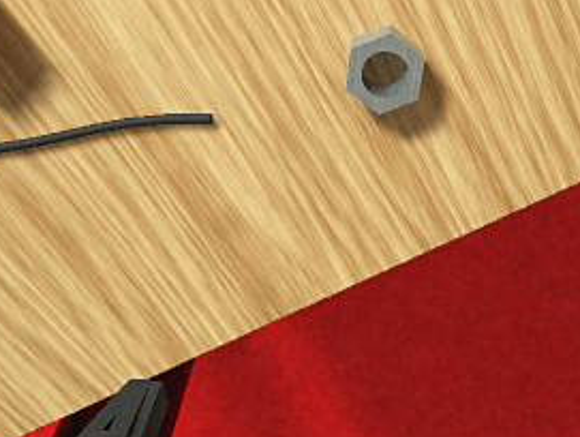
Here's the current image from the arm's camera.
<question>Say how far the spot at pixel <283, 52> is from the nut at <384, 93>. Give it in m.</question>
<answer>0.049</answer>
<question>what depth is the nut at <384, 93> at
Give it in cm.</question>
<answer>30.8</answer>
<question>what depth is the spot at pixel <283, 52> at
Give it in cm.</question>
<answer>31.4</answer>
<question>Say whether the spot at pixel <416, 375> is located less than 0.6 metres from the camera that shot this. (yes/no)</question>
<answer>No</answer>
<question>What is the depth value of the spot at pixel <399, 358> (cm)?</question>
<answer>146.2</answer>
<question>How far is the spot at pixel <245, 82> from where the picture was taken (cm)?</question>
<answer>32.2</answer>
